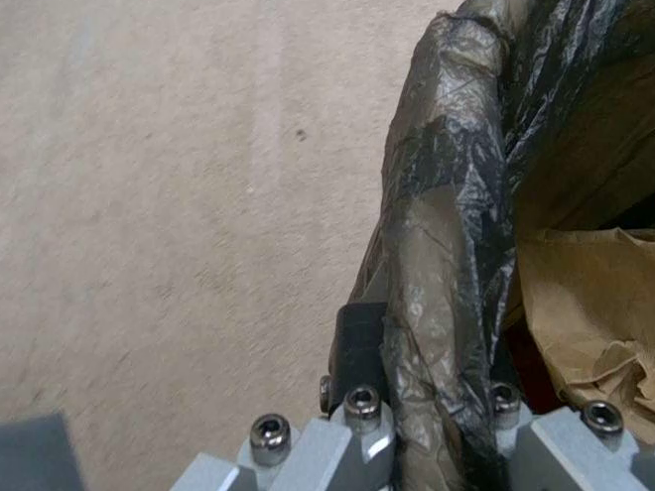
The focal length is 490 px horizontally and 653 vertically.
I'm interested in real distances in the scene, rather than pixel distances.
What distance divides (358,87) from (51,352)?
524mm

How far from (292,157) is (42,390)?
401 mm

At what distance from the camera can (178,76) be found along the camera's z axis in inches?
36.01

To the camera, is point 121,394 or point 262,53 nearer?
point 121,394

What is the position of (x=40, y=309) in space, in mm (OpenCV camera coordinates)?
(-391, 66, 692)

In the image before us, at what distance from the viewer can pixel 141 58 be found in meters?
0.965

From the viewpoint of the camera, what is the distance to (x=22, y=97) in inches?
37.80

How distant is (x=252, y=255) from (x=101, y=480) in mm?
262

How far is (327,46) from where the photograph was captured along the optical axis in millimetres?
866

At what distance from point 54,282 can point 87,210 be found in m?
0.100

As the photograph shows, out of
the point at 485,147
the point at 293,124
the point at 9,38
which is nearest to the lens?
the point at 485,147

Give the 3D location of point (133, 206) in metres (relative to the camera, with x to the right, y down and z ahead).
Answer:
(-0.291, -0.044, 0.758)

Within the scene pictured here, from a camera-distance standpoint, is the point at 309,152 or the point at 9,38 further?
the point at 9,38

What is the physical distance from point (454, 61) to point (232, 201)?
2.000 feet

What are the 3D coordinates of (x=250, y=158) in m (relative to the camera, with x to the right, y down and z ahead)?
(-0.118, -0.102, 0.772)

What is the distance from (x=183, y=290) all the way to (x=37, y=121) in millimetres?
468

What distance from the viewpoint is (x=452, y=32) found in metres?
0.147

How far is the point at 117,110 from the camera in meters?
0.889

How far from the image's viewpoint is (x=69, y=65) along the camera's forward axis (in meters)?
0.989

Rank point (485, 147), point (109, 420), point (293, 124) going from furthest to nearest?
point (293, 124) > point (109, 420) > point (485, 147)

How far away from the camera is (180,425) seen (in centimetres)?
56.3

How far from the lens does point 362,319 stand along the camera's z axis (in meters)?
0.130

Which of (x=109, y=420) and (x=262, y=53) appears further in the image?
(x=262, y=53)
